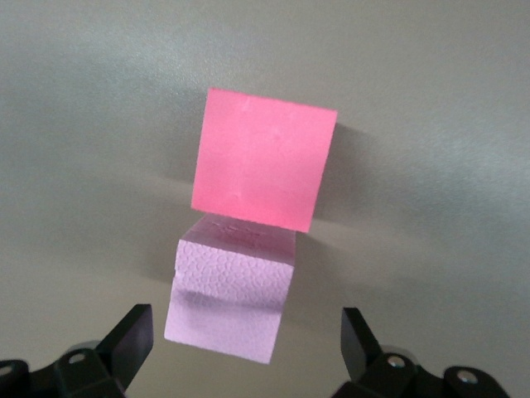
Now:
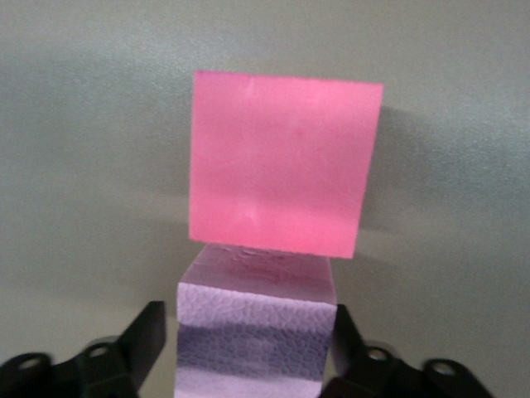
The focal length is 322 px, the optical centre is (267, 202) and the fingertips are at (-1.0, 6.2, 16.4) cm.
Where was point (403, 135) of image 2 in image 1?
[361, 150]
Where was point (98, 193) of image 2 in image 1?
[114, 172]
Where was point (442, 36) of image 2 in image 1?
[394, 79]
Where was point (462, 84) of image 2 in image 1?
[407, 117]
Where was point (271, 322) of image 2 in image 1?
[245, 275]
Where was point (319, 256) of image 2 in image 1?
[284, 229]
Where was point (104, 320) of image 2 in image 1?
[104, 281]
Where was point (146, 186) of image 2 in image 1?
[155, 171]
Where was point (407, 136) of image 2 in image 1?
[364, 151]
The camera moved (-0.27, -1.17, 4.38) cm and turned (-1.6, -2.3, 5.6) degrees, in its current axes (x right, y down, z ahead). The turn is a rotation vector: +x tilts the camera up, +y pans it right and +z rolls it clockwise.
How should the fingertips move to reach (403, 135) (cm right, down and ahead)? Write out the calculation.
In image 1: (361, 150)
Lens distortion: small
Without the rotation = (361, 150) rotated by (1.6, 2.3, -5.6) degrees = (370, 130)
Shift in x = 370 - 403 = -33 px
Pixels from centre = 370 - 267 = 103 px
Depth = (focal length × move right - pixels from centre × move ahead) / shift = (322 × (-0.27) - 103 × 4.38) / (-33) = (-86.94 - 451.14) / (-33) = -538.08 / (-33) = 16.3 cm
Right of the camera = (x - centre x) × depth / focal length = (403 - 267) × 16.3 / 322 = 6.9 cm
Down from the camera = (y - centre y) × depth / focal length = (135 - 202) × 16.3 / 322 = -3.4 cm
From the fingertips = (right, down, depth) - fingertips = (6.9, -3.4, 16.3) - (-1.0, 6.2, 16.4) = (7.9, -9.6, -0.1) cm
Between the fingers? no
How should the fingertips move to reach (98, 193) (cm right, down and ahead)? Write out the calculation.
In image 1: (114, 172)
Lens distortion: small
Without the rotation = (114, 172) rotated by (1.6, 2.3, -5.6) degrees = (127, 178)
Shift in x = 127 - 98 = 29 px
Pixels from centre = 127 - 267 = -140 px
Depth = (focal length × move right - pixels from centre × move ahead) / shift = (322 × (-0.27) - (-140) × 4.38) / 29 = (-86.94 - (-613.2)) / 29 = 526.26 / 29 = 18.1 cm
Right of the camera = (x - centre x) × depth / focal length = (98 - 267) × 18.1 / 322 = -9.5 cm
Down from the camera = (y - centre y) × depth / focal length = (193 - 202) × 18.1 / 322 = -0.5 cm
From the fingertips = (right, down, depth) - fingertips = (-9.5, -0.5, 18.1) - (-1.0, 6.2, 16.4) = (-8.5, -6.7, 1.7) cm
Between the fingers? no
